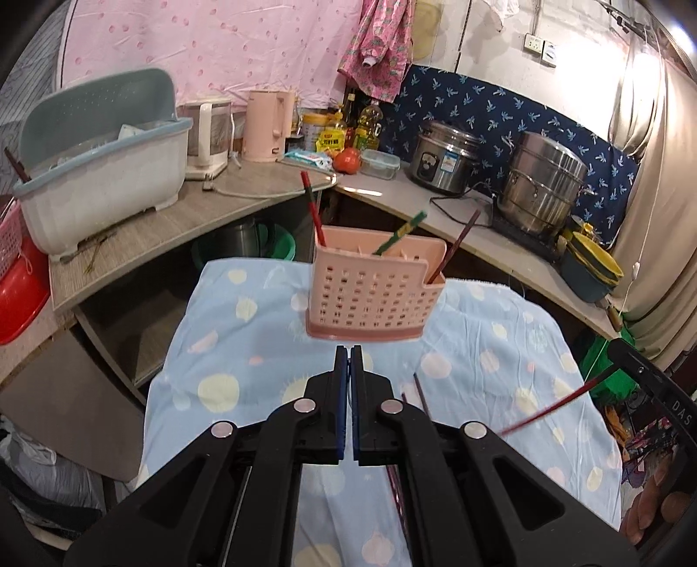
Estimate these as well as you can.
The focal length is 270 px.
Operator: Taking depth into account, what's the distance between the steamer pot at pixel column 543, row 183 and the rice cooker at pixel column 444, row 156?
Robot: It's about 0.367 metres.
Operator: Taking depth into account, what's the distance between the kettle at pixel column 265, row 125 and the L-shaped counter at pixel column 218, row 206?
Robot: It's about 0.376 metres.
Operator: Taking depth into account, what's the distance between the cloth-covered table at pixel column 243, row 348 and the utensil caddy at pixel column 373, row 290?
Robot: It's about 0.191 metres.
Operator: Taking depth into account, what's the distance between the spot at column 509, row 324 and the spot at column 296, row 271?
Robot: It's about 0.417 metres.
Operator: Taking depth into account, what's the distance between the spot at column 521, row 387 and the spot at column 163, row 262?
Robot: It's about 1.072 metres.
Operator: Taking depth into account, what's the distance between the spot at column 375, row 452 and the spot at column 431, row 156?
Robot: It's about 0.988 metres.
